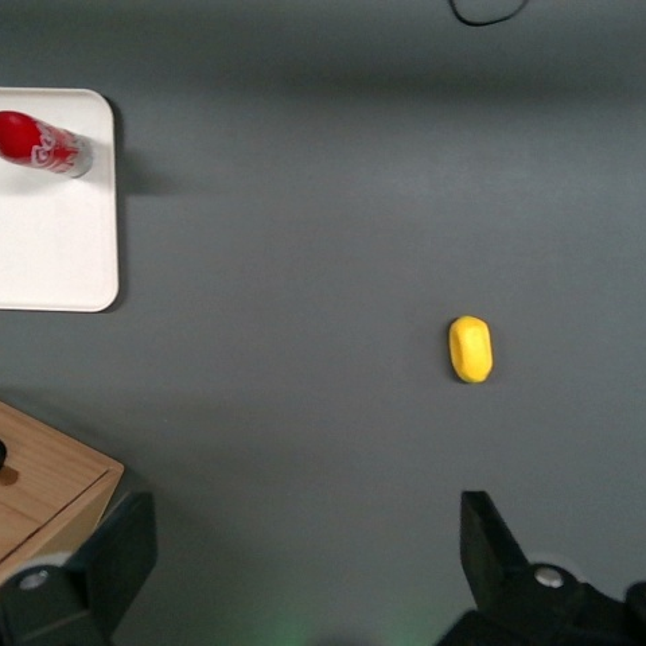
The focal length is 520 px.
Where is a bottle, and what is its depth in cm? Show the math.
Location: (19, 137)
Opposite edges: (10, 160), (25, 115)
Apparent span = sqrt((25 - 10)^2 + (160 - 115)^2) = 47 px
True span ≈ 4.6 cm
Depth = focal length * true span / apparent span = 520 * 4.6 / 47 = 50.9 cm
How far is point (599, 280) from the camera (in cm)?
64.2
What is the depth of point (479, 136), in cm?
61.9
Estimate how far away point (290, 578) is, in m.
0.704
